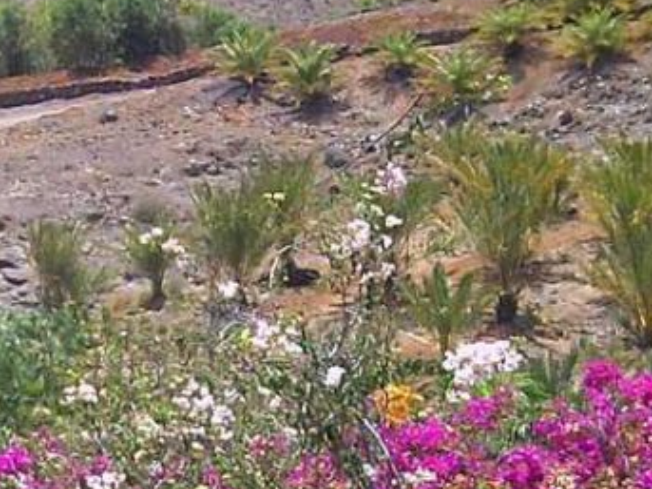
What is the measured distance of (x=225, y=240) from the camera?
617 inches

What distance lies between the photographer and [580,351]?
12137 mm

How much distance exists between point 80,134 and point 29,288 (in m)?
5.72

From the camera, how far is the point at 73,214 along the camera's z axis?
19536mm

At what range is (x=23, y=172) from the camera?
68.3ft

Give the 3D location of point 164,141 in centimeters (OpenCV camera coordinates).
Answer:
(-174, -111, 2211)

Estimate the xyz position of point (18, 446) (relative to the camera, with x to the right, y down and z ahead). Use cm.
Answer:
(-102, 67, 677)

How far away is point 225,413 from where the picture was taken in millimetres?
6437

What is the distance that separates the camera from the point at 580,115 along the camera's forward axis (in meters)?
21.4

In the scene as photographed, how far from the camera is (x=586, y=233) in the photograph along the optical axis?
679 inches

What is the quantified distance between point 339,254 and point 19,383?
108 inches

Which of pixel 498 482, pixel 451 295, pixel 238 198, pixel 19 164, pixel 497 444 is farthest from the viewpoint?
pixel 19 164

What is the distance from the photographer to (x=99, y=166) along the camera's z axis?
69.2ft

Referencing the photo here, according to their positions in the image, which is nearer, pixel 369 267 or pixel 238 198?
pixel 369 267

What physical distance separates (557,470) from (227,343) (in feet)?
5.01

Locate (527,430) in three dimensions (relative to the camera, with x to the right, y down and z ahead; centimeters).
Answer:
(75, 70, 777)

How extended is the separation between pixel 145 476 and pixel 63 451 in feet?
1.11

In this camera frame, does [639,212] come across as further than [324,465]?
Yes

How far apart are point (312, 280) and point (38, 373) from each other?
659 cm

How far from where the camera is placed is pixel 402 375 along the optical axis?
801 cm

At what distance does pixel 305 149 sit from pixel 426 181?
5164mm

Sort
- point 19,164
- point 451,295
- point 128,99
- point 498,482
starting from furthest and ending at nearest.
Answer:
point 128,99, point 19,164, point 451,295, point 498,482

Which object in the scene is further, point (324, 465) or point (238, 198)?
point (238, 198)
